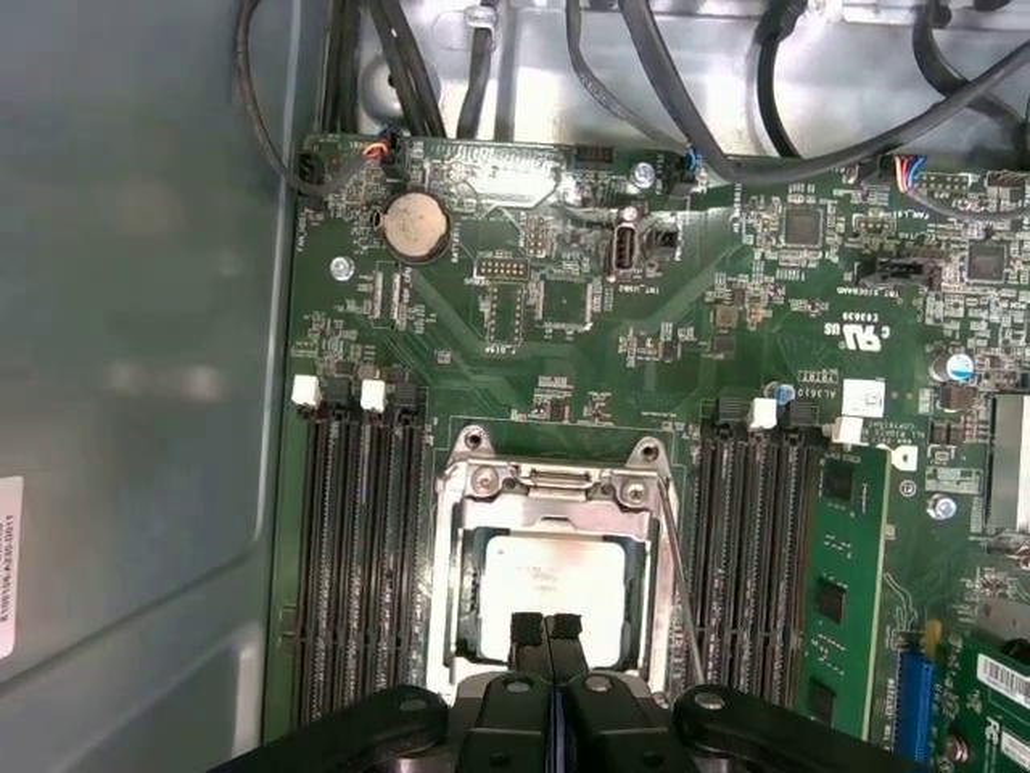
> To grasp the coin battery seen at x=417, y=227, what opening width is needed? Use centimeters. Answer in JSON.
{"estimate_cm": 2.2}
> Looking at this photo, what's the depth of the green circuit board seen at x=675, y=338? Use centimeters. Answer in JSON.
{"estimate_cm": 20.3}
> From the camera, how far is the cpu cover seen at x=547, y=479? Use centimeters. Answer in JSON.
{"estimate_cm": 19.7}
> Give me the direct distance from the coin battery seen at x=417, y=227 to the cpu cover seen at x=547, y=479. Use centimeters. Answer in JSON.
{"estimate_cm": 8.8}
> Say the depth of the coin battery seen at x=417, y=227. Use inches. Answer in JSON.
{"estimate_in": 7.8}
